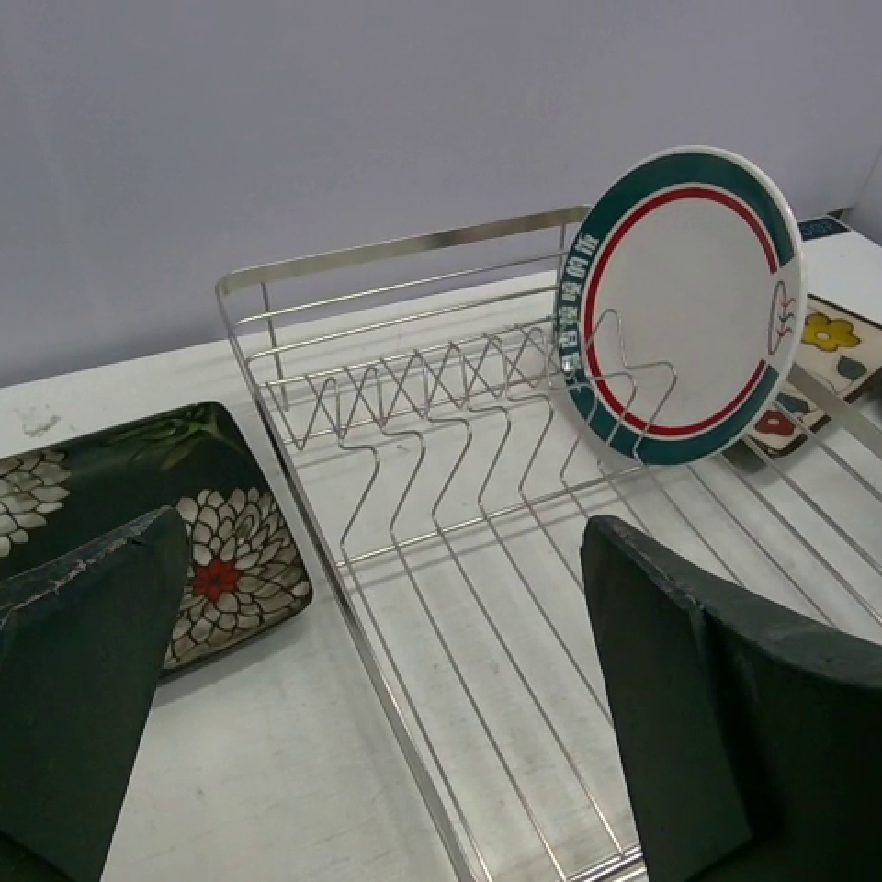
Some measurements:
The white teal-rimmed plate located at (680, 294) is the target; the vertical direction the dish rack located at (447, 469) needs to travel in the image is up.
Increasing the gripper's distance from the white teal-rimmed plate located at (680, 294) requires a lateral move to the left.
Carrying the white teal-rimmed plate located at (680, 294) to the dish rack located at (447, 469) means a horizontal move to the left in the frame.
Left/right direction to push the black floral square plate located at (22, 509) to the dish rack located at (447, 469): right.
